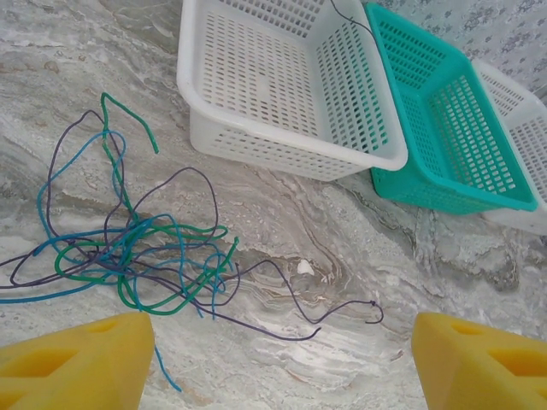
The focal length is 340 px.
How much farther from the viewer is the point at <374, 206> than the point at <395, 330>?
I'd say 8.4 centimetres.

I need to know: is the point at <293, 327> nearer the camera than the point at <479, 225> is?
Yes.

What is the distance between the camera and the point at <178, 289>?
Close to 30.1 centimetres.

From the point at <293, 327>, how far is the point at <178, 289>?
Close to 12.2 centimetres.

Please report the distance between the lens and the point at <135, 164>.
33.8 centimetres.

